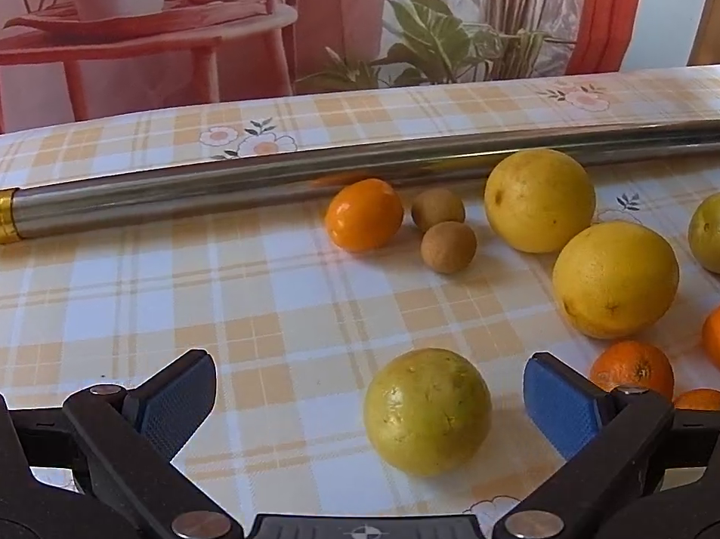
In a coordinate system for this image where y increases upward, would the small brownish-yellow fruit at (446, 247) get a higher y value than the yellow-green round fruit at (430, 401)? Yes
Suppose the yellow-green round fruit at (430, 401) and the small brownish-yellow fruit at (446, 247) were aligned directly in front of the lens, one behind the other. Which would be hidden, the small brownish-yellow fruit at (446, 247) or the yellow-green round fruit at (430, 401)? The small brownish-yellow fruit
